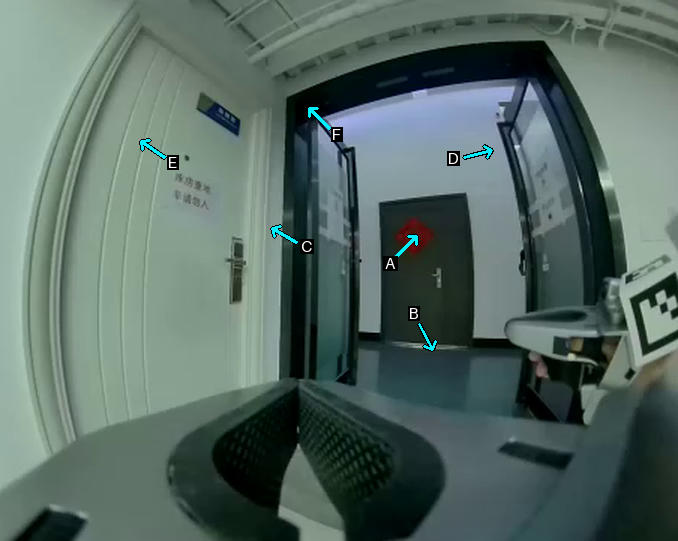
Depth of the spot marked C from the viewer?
1.34 m
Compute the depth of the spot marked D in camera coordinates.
3.30 m
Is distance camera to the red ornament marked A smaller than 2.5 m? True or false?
false
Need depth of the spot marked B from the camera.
3.51 m
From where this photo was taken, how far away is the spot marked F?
1.55 m
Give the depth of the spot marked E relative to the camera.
0.60 m
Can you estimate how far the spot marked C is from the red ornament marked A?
2.91 m
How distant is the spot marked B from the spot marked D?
3.41 m
